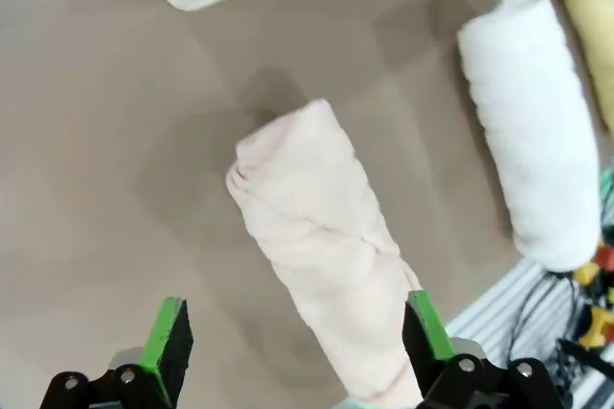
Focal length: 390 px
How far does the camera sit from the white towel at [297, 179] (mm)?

Depth: 185 mm.

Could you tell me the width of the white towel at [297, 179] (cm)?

I'd put it at 6.5 cm.

